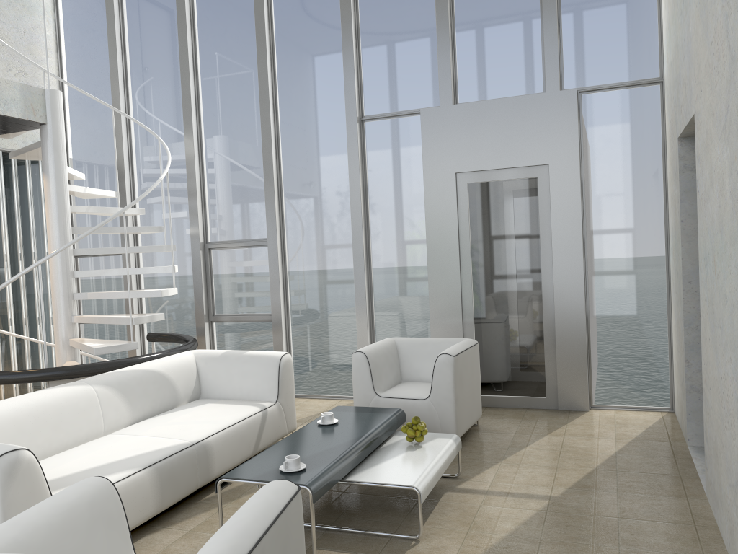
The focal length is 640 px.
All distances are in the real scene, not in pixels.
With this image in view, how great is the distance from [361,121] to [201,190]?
1903 mm

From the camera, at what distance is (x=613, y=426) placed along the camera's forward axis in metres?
4.92

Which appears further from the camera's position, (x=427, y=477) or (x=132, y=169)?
(x=132, y=169)

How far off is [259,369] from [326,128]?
2601mm

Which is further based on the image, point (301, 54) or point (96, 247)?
point (96, 247)

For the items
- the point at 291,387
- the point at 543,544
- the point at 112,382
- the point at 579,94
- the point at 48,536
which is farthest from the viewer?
the point at 579,94

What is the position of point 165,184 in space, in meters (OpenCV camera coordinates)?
(-2.21, -1.00, 6.92)

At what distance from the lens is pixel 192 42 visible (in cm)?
666

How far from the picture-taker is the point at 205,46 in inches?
262

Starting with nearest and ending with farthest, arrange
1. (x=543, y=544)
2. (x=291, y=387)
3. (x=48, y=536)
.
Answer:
1. (x=48, y=536)
2. (x=543, y=544)
3. (x=291, y=387)

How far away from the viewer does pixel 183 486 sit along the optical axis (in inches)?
144

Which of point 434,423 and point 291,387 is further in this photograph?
point 291,387

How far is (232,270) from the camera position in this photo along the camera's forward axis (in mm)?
6685

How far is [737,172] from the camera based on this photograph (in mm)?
2382

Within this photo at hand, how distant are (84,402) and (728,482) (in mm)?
3504

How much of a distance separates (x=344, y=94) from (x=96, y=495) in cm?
464

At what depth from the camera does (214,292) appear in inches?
267

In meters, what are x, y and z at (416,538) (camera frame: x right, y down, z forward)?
(0.24, 1.30, 3.17)

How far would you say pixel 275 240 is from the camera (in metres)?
6.36

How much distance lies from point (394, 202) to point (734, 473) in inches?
153

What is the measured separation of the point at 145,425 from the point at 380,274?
8.86 feet

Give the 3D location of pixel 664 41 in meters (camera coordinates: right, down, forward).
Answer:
(2.33, -1.85, 5.04)

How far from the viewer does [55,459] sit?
11.5 feet
